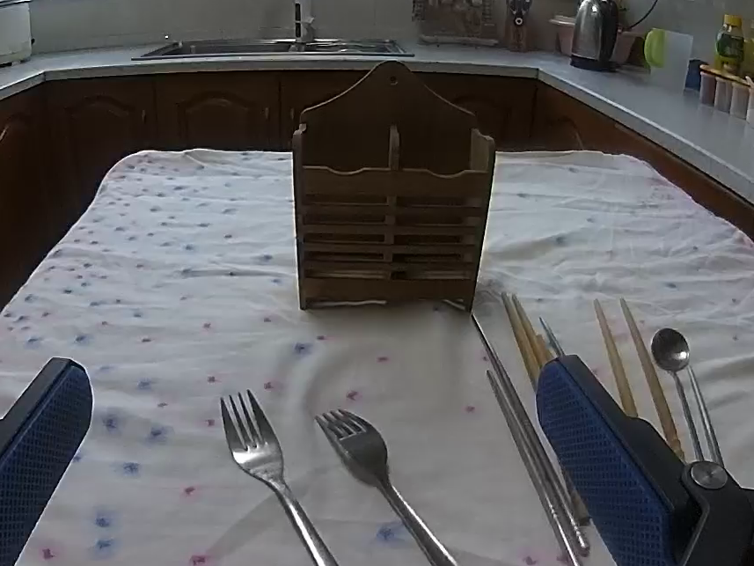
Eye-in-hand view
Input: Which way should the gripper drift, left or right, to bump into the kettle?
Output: Right
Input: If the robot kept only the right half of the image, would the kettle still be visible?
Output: Yes
